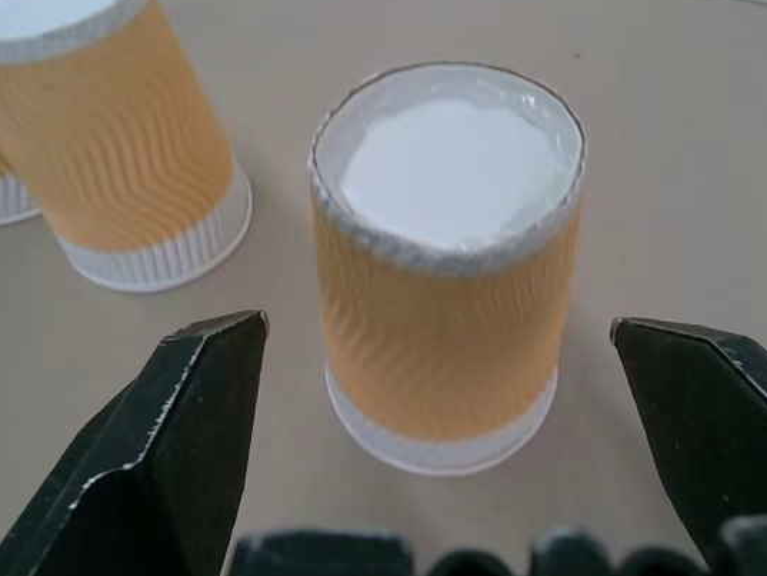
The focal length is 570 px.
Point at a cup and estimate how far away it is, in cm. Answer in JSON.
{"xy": [447, 165], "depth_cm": 10.8}
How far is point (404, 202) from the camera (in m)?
0.103
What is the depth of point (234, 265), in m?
0.189
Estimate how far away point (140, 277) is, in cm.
18.3
